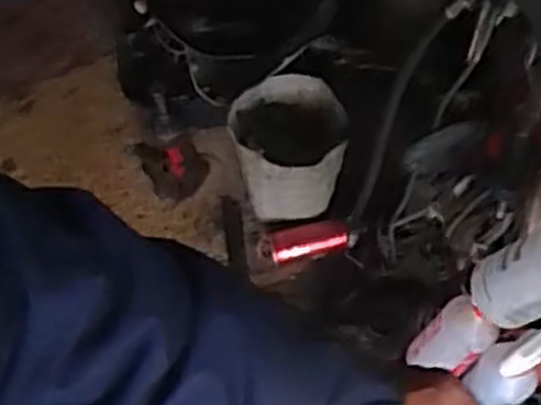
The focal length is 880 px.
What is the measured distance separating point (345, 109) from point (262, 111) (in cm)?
14.3

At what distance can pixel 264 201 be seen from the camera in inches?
57.04

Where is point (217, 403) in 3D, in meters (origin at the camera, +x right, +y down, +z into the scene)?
(-0.028, 0.106, 0.465)

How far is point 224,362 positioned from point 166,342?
0.04 meters

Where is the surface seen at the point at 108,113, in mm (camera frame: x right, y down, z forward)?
(-304, -167, 1659)

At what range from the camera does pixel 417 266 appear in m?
1.39

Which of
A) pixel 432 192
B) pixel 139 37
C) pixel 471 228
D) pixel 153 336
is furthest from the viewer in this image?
pixel 139 37

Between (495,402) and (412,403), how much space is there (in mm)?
579

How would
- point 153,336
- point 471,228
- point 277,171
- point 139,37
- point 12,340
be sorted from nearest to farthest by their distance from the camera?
point 12,340 → point 153,336 → point 471,228 → point 277,171 → point 139,37

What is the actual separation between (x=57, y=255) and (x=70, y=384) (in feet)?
0.21

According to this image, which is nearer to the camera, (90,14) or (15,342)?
(15,342)

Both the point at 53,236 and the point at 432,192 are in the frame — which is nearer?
the point at 53,236

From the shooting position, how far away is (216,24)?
1.52 m

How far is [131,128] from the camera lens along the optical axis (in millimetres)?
1660

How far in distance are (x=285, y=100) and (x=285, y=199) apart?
0.563 ft

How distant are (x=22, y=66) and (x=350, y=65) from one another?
2.315ft

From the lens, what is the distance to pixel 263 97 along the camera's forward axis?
4.792ft

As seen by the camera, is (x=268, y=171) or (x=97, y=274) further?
(x=268, y=171)

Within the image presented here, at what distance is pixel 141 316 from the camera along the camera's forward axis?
1.414 ft

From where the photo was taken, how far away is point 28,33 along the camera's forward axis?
67.99 inches

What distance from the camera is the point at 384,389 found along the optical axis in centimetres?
50.7

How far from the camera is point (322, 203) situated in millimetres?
1455

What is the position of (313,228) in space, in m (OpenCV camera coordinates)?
(0.073, 0.044, 1.479)
